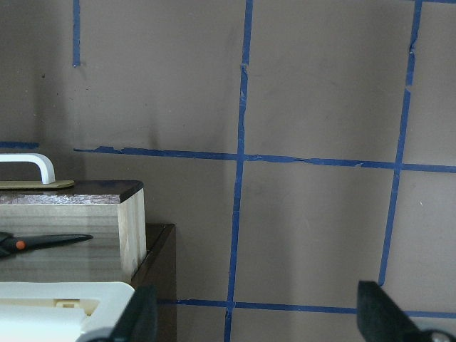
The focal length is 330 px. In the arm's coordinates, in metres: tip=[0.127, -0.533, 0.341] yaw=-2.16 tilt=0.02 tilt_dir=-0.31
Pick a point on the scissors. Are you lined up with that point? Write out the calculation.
Scissors: at (11, 245)
Where the gripper would land: (239, 188)
Offset right in the picture ~ -0.235 m
Offset up in the picture ~ -0.027 m
Picture right, in the arm's axes = (cos(yaw), sin(yaw)) = (cos(-2.16), sin(-2.16)) = (-0.556, -0.831)
Picture up, in the arm's axes = (-sin(yaw), cos(yaw)) = (0.831, -0.556)
Move = offset right * picture right + offset up * picture up = -0.235 * (-0.556, -0.831) + (-0.027) * (0.831, -0.556) = (0.108, 0.210) m
Goal = tip + move = (0.127, -0.533) + (0.108, 0.210) = (0.235, -0.323) m
Distance to move = sqrt(0.108**2 + 0.210**2) = 0.236 m
Lined up (within 0.02 m)? 0.236 >= 0.02, so no
